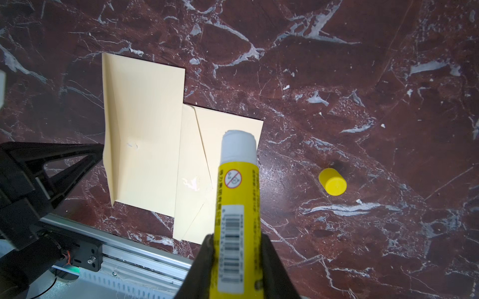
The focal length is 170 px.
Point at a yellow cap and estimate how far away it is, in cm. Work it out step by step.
Location: (332, 181)
Edge pixels: (324, 188), (340, 175)
Size in the image = √((340 - 324)² + (188 - 175)²) = 21 px
True size ≈ 2.5 cm
Distance from the camera = focal length × true size / size in the image = 170 × 2.5 / 21 = 20.2 cm
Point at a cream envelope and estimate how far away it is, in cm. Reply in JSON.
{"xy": [147, 123], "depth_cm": 24.3}
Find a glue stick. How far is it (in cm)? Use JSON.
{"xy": [238, 193], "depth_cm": 8.6}
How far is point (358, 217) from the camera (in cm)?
24.4
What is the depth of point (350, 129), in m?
0.211
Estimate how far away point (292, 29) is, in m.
0.188
